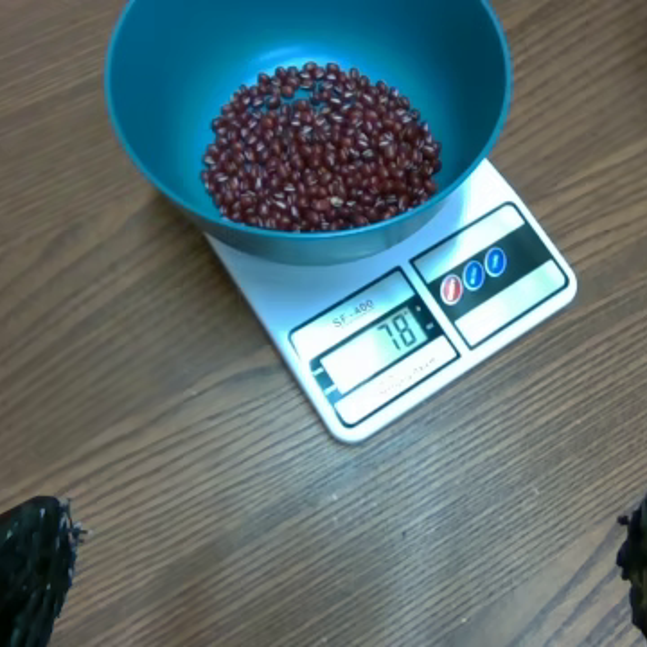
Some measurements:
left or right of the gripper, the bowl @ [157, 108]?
Pretty sure it's left.
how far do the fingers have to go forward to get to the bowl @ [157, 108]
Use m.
Looks like 0.210 meters.
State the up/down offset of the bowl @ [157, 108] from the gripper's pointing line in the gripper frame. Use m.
You need 0.044 meters up.
